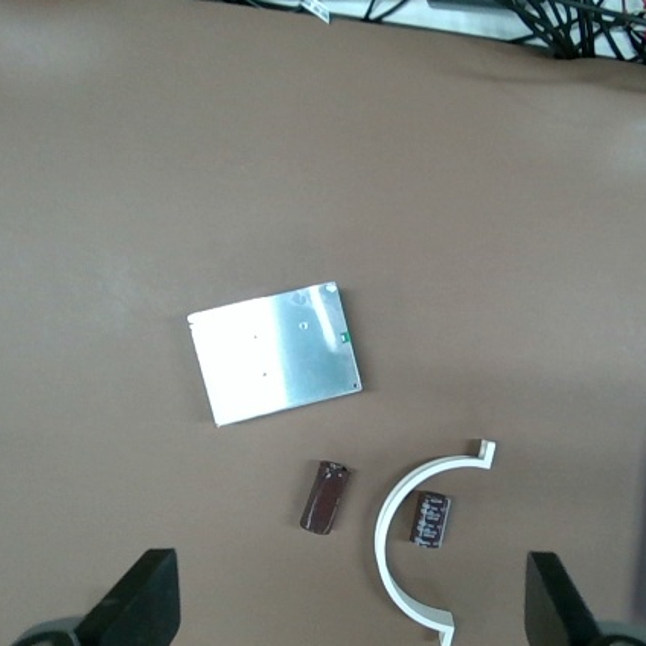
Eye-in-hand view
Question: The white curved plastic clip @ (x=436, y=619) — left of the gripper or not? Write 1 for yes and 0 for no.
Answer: 0

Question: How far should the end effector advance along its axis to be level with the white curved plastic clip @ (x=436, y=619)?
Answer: I'd say 14.7 in.

